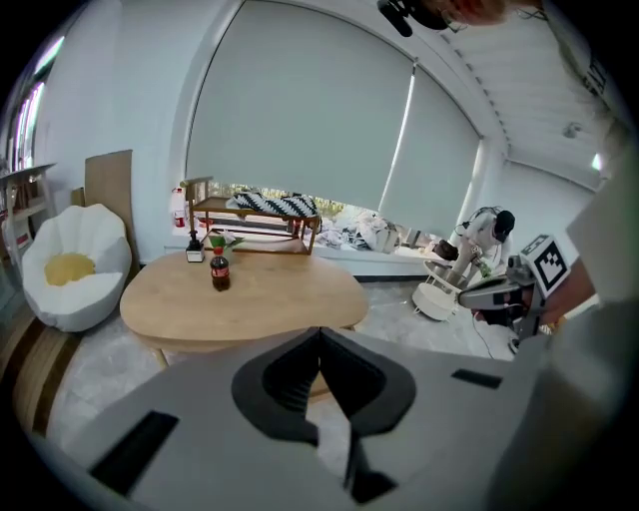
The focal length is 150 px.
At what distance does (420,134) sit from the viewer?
1.147 meters

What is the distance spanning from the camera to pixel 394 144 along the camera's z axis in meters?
1.156

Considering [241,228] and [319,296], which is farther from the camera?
[241,228]

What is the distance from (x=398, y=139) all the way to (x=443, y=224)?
1483 mm

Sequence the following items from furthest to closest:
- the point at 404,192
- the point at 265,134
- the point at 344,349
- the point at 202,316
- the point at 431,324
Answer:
the point at 404,192 > the point at 431,324 > the point at 265,134 > the point at 202,316 > the point at 344,349

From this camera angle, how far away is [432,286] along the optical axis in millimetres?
1483

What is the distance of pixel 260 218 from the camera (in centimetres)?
133.9

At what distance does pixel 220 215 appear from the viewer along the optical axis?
47.46 inches

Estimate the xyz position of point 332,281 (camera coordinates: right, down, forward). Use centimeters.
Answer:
(6.4, 12.5, 71.1)

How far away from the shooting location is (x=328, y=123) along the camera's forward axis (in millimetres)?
953

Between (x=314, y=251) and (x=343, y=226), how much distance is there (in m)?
0.518

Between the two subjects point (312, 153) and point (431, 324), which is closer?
point (312, 153)

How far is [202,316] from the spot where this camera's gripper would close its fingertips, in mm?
462

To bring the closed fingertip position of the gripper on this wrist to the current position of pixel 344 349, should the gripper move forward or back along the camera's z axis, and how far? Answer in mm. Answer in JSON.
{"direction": "back", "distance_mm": 29}

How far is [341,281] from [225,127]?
130.7cm

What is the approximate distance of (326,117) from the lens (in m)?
0.924

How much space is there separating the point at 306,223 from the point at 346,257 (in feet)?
1.784

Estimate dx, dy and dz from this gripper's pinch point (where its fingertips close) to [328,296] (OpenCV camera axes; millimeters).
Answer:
(31, 116, 496)

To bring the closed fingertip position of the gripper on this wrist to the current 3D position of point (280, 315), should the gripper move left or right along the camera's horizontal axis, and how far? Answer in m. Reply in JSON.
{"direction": "left", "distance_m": 0.136}

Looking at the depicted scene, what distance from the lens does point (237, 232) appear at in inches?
39.40

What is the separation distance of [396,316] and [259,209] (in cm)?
138.4

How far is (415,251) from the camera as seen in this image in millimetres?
1915

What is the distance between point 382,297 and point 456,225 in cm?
199.4

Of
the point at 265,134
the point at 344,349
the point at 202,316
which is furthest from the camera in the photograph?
the point at 265,134

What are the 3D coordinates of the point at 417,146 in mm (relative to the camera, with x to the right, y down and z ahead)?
(1028, -1150, 1210)

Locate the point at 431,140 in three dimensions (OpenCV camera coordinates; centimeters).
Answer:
(125.1, -129.2, 120.4)
